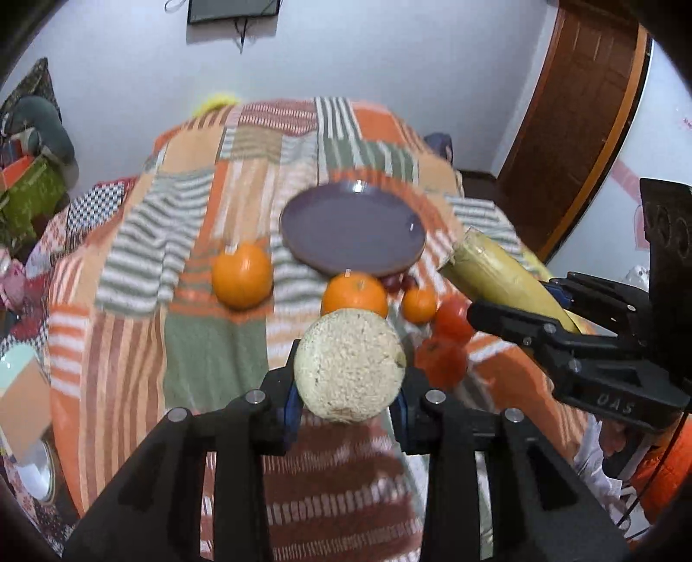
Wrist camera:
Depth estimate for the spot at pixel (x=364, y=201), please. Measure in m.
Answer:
Roughly 0.391 m from the viewpoint.
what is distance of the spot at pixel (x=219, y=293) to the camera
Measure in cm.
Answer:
Depth: 24.6 cm.
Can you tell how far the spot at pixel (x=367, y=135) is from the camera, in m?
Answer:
Roughly 0.548 m.
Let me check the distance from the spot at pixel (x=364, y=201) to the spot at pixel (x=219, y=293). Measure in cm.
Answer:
They're about 25.0 cm apart.
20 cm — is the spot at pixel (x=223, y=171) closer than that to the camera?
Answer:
No.
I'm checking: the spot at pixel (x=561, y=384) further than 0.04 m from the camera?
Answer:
Yes.
